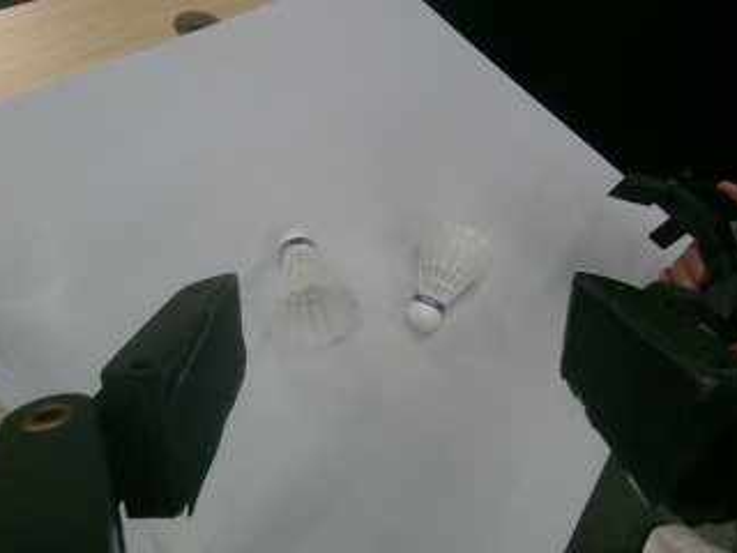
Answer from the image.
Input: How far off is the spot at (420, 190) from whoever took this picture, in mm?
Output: 447mm.
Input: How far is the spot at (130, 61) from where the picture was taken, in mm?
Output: 394mm.
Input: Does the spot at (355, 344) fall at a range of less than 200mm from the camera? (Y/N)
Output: N.
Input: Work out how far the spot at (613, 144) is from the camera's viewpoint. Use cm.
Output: 71.0cm.
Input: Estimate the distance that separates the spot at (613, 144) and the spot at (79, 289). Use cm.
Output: 69.3cm.
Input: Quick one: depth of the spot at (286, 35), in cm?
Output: 47.4cm.
